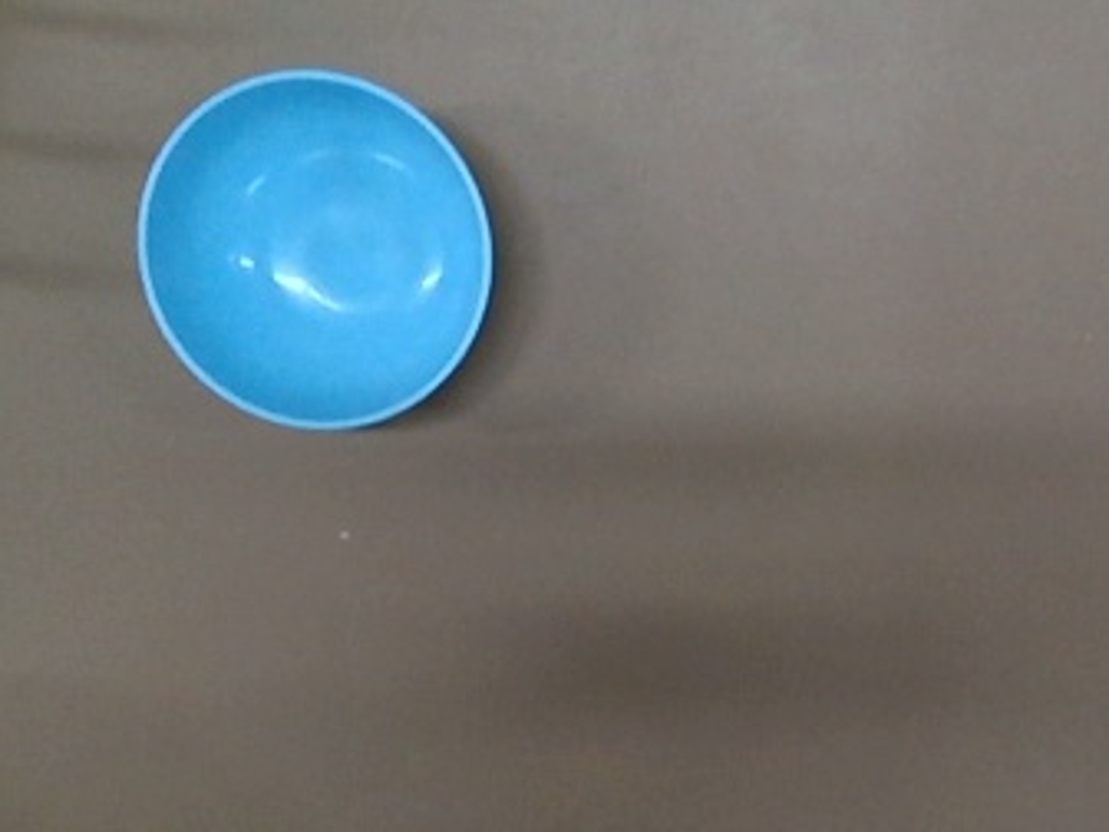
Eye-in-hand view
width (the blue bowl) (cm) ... 13.3
